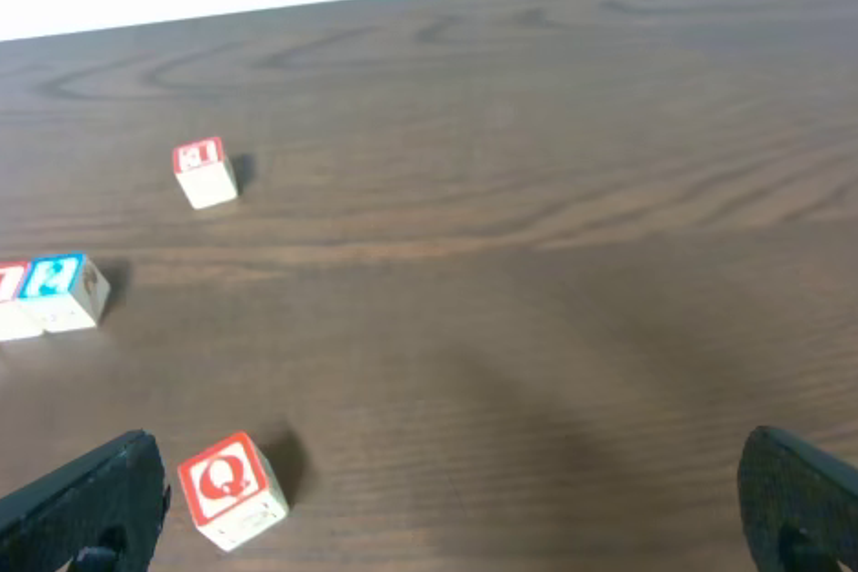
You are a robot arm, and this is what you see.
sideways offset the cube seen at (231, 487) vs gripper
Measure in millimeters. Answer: 84 millimeters left.
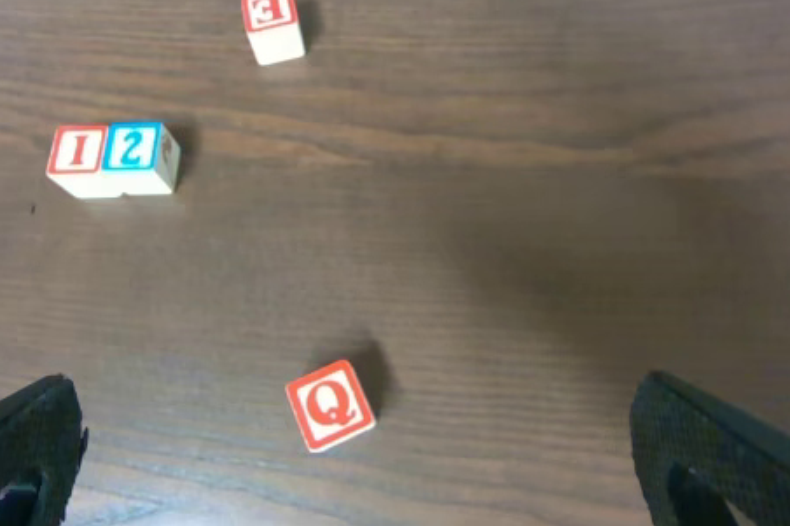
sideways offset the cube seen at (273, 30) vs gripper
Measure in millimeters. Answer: 44 millimeters left.
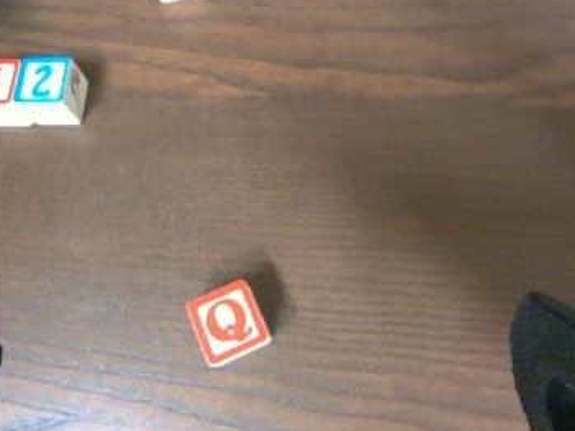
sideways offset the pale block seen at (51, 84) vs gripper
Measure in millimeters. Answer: 110 millimeters left.
